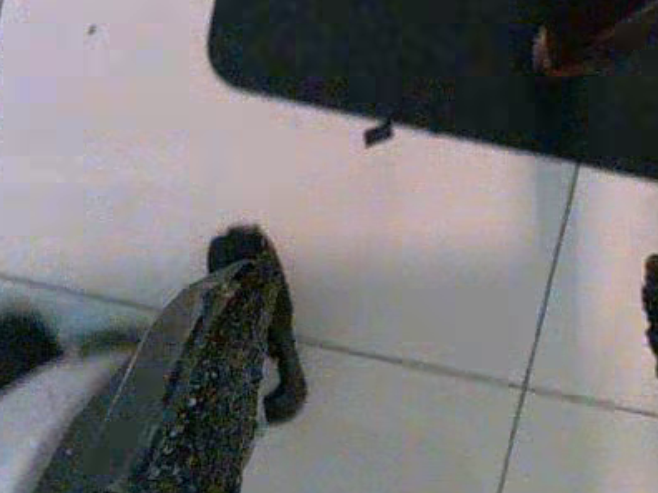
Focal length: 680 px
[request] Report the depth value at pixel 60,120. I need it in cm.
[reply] 69.7 centimetres.
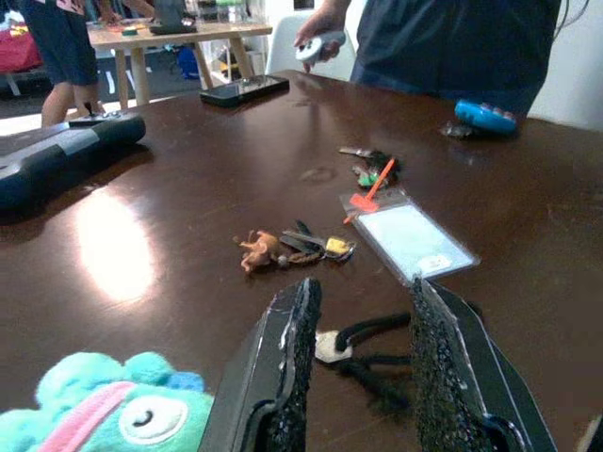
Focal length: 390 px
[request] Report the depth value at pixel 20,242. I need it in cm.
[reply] 34.0 centimetres.
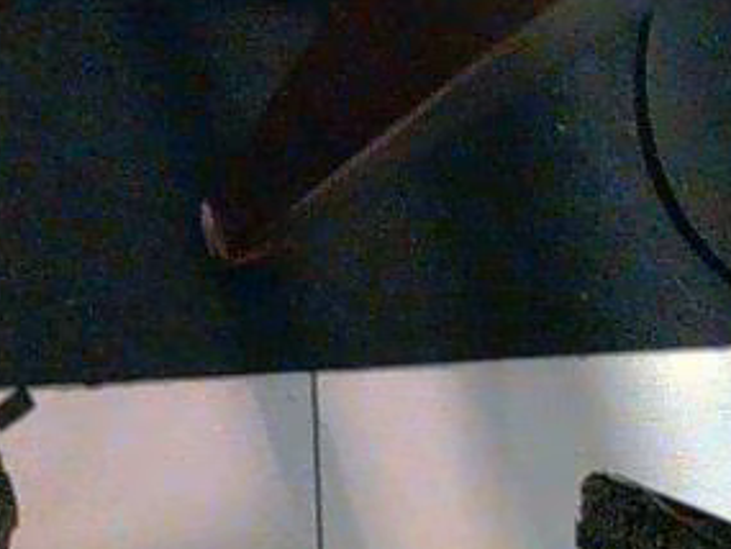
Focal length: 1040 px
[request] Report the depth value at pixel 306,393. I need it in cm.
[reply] 71.6 centimetres.
